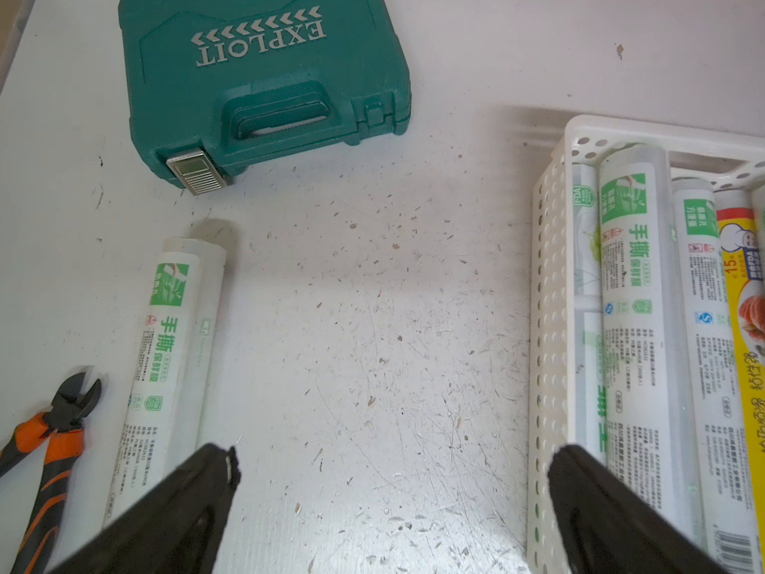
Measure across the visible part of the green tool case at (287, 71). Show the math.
Actual span ≈ 24.0 cm
Edge pixels: (128, 88), (405, 60)
Apparent span = √((405 - 128)² + (88 - 60)²) = 278 px
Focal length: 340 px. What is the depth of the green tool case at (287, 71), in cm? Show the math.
Distance from the camera = focal length · actual span / apparent span = 340 · 24.0 / 278 = 29.4 cm
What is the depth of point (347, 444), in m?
0.278
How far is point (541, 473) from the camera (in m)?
0.250
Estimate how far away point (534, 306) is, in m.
0.295
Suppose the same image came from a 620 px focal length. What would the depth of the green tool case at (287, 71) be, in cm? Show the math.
Distance from the camera = focal length · actual span / apparent span = 620 · 24.0 / 278 = 53.5 cm
